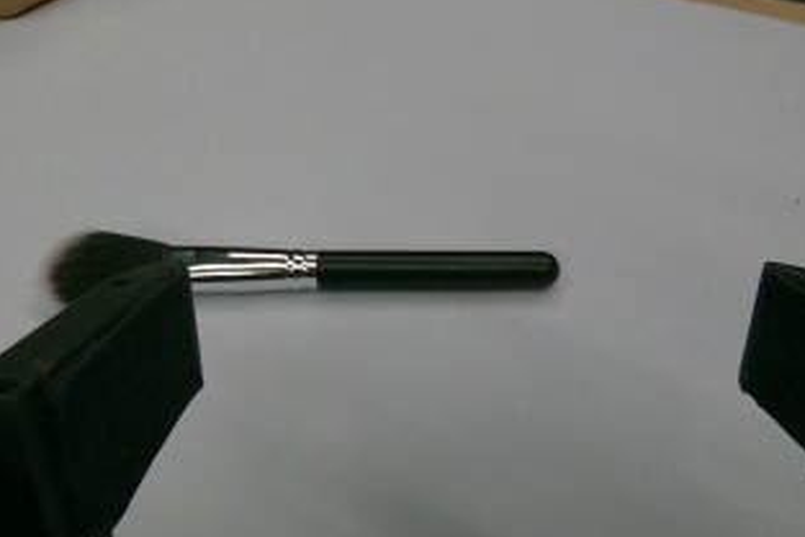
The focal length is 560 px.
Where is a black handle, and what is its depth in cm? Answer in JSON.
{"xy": [353, 271], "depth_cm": 16.6}
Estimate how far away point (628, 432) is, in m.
0.147
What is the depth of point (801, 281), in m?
0.075
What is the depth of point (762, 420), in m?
0.150
